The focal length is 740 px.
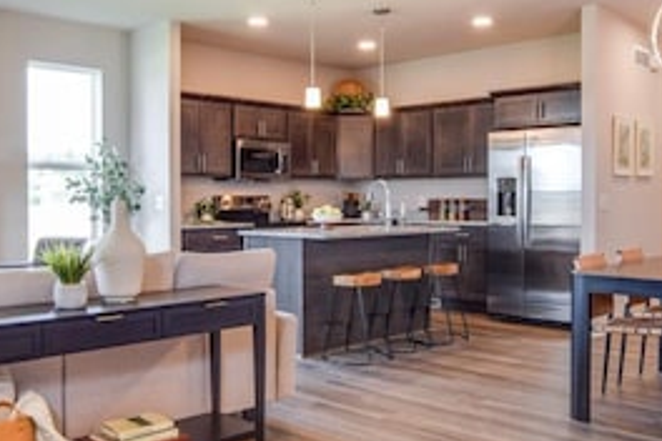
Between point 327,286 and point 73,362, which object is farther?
point 327,286

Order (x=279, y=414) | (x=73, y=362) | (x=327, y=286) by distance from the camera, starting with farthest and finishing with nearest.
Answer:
(x=327, y=286) → (x=279, y=414) → (x=73, y=362)

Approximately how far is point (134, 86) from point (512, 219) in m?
4.07

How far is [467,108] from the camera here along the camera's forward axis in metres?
8.55

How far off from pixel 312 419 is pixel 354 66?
633 cm

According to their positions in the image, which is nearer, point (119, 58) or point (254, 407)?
point (254, 407)

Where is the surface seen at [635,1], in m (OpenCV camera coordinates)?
(2.60, -1.91, 6.68)

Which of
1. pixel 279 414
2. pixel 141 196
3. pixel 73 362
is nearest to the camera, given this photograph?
pixel 73 362

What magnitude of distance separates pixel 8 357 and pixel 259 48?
21.1 ft

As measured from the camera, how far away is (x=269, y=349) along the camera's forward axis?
3.95 metres

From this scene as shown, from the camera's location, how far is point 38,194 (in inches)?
273

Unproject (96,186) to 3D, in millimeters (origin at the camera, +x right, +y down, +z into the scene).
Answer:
(-2354, -340, 7197)

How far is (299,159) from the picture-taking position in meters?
8.91

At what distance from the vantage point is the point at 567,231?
7.18m

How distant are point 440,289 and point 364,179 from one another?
2.14 m

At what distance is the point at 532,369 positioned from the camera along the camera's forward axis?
215 inches

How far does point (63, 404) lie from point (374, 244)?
11.8 ft

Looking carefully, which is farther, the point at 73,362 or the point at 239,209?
the point at 239,209

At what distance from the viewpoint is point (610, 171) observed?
712 centimetres

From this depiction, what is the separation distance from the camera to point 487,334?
6.93 m

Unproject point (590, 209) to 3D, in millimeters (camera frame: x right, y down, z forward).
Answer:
(2303, -109, 6958)

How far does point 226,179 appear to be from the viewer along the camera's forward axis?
326 inches

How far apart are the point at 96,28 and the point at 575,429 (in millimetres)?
5686
